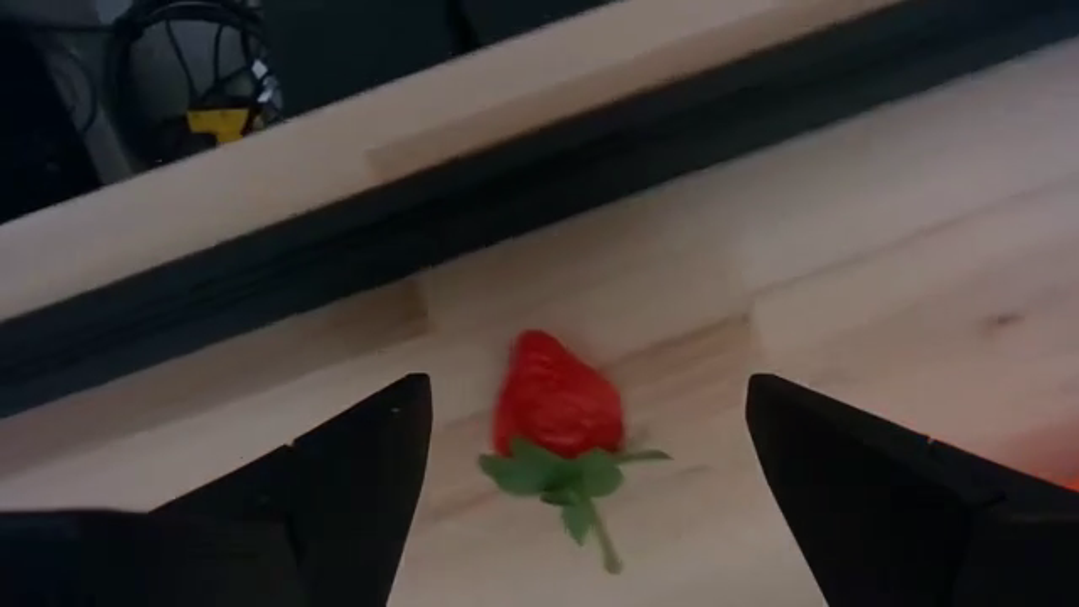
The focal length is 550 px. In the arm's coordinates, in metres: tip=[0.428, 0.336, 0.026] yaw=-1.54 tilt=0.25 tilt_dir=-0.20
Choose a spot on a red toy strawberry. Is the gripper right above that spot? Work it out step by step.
Red toy strawberry: at (557, 402)
Spot straight below the gripper: (589, 395)
Gap right in the image ≈ -0.006 m
Gap up in the image ≈ -0.002 m
Image right, in the arm's axes = (cos(yaw), sin(yaw)) = (cos(-1.54), sin(-1.54)) = (0.031, -1.000)
Image up, in the arm's axes = (-sin(yaw), cos(yaw)) = (1.000, 0.031)
Move = gap right × image right + gap up × image up = -0.006 × (0.031, -1.000) + (-0.002) × (1.000, 0.031) = (-0.002, 0.006) m
Target = tip + move = (0.428, 0.336) + (-0.002, 0.006) = (0.426, 0.342) m
Distance to move = √((-0.002)² + 0.006²) = 0.006 m
Lined up (within 0.02 m)? 0.006 < 0.02, so yes
